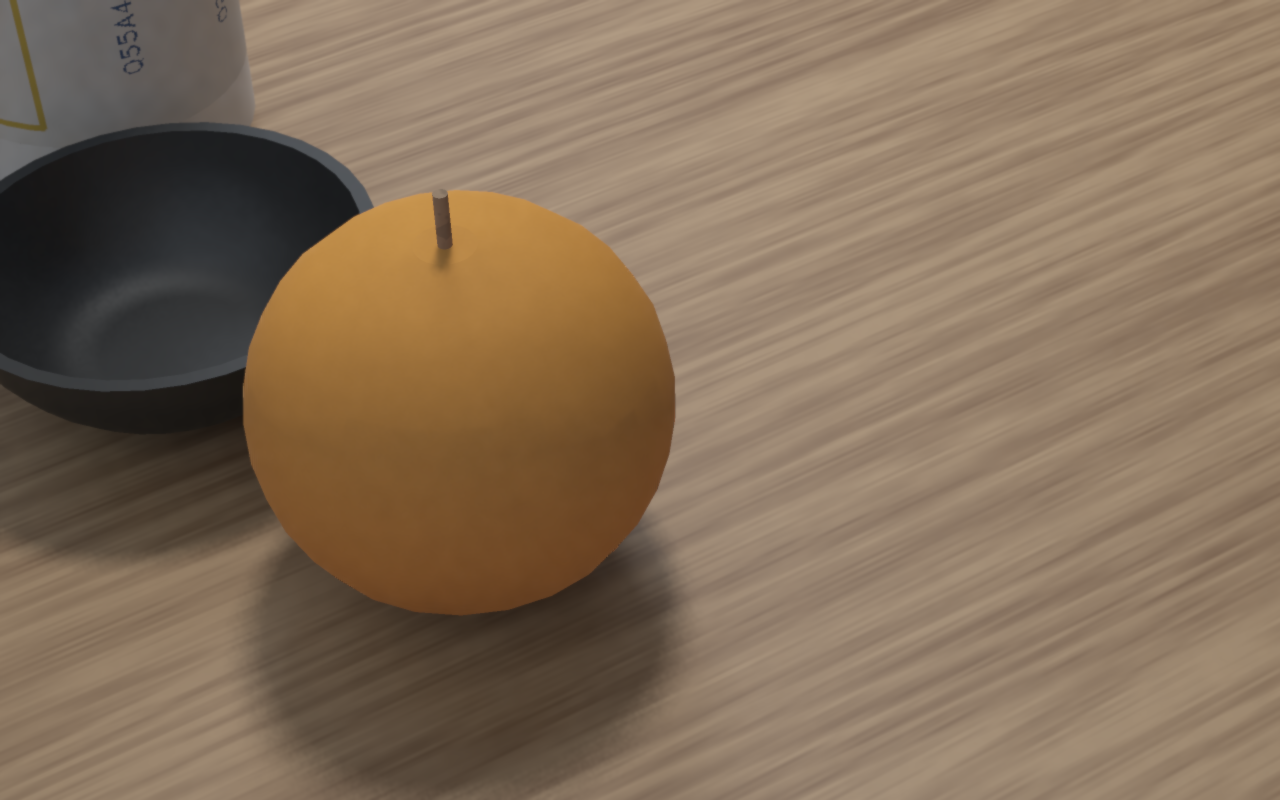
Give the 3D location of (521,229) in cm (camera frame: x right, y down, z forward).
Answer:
(-1.9, -2.8, 36.3)

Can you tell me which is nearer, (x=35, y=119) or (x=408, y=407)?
(x=408, y=407)

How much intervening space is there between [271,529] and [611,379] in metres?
0.09

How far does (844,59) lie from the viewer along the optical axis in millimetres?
520

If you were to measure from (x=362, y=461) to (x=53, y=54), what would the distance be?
0.16 meters

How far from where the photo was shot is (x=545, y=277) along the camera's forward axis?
35.6 cm

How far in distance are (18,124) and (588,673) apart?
0.19 m

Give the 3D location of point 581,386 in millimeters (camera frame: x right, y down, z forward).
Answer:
(-9, -2, 351)

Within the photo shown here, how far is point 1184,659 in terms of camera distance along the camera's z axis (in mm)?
378

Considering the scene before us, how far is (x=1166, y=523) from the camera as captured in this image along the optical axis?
403 millimetres

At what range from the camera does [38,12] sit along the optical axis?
45.1cm

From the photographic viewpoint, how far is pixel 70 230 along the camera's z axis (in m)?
0.45

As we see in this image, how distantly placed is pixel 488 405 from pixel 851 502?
9.1 cm

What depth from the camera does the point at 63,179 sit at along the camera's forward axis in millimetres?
448

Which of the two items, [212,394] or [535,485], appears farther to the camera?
[212,394]

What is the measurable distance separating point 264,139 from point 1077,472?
17.5 centimetres

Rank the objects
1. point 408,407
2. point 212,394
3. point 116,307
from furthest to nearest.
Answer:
point 116,307 > point 212,394 > point 408,407

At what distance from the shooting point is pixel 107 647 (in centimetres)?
38.6

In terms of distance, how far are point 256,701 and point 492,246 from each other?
0.09 m

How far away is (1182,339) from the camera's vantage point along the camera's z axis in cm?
44.1

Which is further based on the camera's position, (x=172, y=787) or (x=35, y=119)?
(x=35, y=119)

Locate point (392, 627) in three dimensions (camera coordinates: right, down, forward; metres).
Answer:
(-0.043, 0.040, 0.388)

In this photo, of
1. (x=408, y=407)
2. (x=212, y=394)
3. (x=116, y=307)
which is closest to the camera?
(x=408, y=407)
